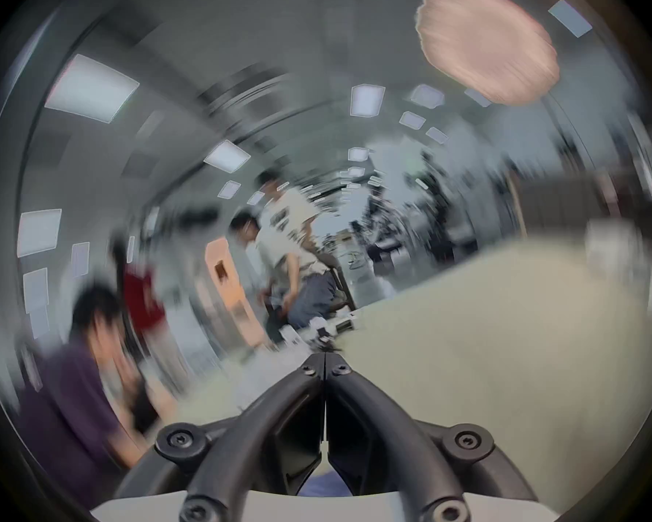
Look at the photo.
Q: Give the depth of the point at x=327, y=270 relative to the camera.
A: 146 centimeters from the camera.
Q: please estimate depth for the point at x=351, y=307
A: 137 centimeters or so.
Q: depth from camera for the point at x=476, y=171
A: 212 centimeters from the camera.
